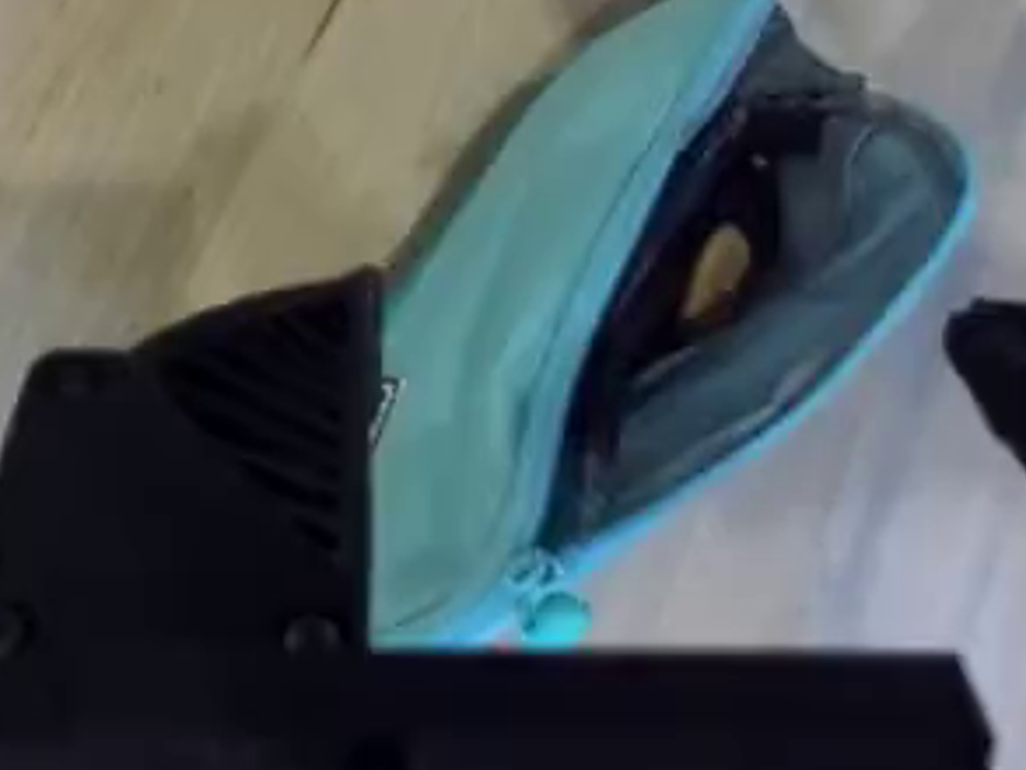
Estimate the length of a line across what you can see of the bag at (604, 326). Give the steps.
Actual size ≈ 10.0 cm
Opposite edges: (473, 191), (734, 460)
Size in the image = √((734 − 473)² + (460 − 191)²) = 375 px
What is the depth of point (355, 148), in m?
0.40
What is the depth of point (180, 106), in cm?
38.4
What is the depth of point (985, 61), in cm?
47.4
